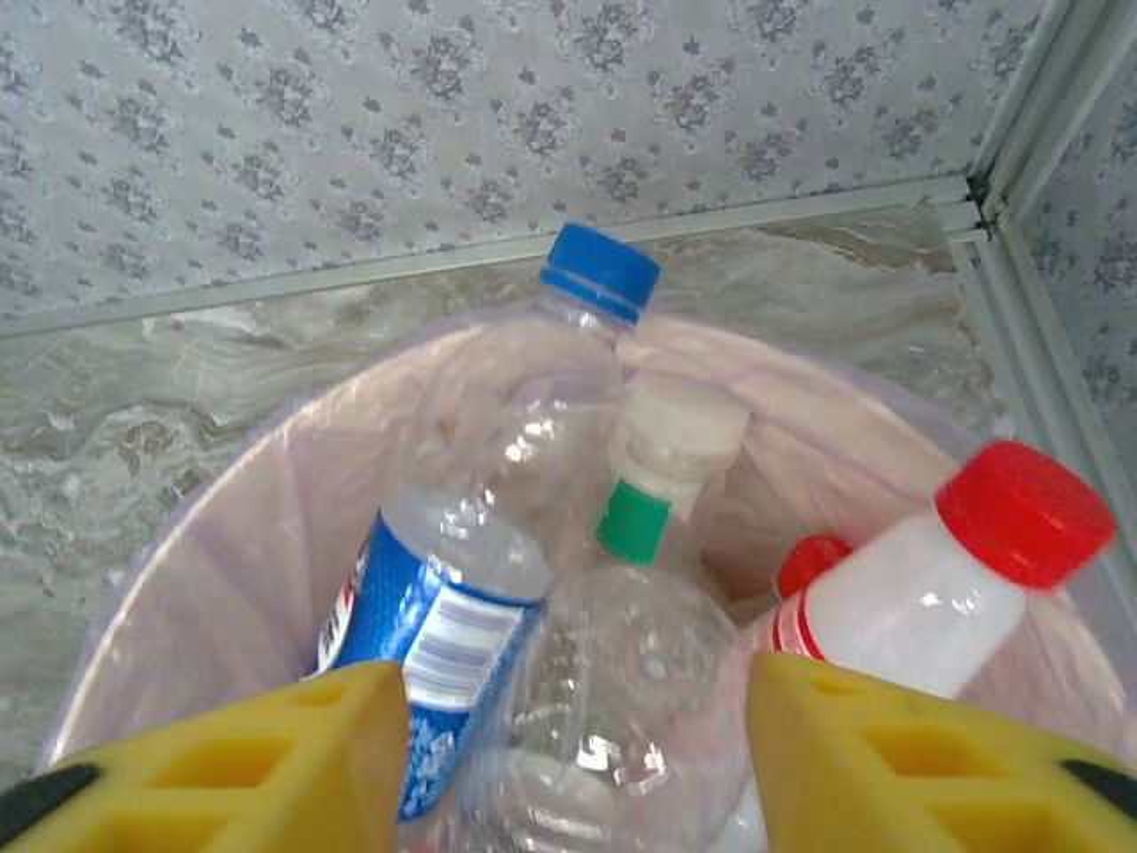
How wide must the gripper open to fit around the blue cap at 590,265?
1.7 centimetres
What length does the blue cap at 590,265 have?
2.9 centimetres
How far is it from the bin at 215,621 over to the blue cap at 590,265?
16.3 centimetres
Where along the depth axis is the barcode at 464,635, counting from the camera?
18.3 centimetres
